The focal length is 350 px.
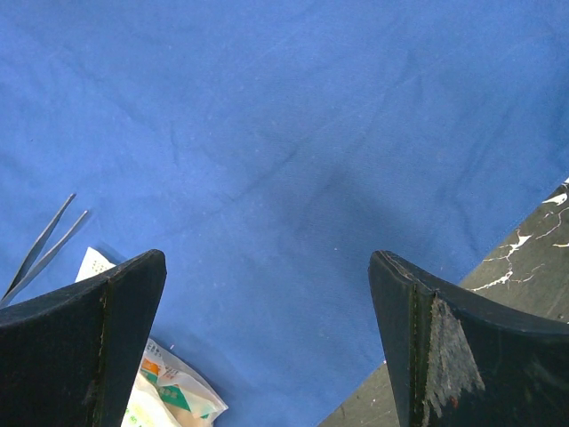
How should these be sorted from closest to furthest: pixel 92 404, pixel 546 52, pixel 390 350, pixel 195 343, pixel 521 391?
pixel 521 391, pixel 92 404, pixel 390 350, pixel 546 52, pixel 195 343

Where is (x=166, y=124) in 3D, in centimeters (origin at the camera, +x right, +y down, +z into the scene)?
(-9.1, -7.1, 26.8)

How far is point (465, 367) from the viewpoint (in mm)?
74

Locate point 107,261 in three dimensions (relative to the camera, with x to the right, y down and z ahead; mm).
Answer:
(-140, 35, 273)

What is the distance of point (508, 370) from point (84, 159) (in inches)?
12.22

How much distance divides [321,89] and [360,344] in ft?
0.591

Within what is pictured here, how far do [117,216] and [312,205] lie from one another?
156mm

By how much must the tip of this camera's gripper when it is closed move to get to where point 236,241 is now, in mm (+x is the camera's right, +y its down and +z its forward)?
(-28, 2, 110)

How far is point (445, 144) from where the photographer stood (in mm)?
229

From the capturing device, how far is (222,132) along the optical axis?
25.9cm

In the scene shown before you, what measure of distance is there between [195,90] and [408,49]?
0.154m

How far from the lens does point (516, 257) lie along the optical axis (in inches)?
9.02

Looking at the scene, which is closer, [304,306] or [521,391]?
[521,391]

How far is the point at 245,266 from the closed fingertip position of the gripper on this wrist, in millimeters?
113

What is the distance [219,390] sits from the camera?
0.266 metres

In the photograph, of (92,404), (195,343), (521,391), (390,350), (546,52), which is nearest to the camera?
(521,391)

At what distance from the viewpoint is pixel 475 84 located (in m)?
0.224

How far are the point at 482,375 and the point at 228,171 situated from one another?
0.217 m

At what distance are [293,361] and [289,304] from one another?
4.2 cm

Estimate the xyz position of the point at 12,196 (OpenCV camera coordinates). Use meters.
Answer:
(-0.235, -0.018, 0.298)

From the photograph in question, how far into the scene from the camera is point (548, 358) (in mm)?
52

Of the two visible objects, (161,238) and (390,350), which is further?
(161,238)

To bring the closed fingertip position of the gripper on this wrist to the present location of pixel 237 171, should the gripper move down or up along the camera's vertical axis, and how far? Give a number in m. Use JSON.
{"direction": "up", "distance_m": 0.050}

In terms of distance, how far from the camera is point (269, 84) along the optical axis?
250 mm

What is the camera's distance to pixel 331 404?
0.248 metres

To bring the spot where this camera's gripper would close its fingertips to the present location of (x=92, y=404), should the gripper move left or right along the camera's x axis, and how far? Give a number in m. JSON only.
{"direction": "left", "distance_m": 0.042}

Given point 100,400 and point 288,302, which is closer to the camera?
point 100,400
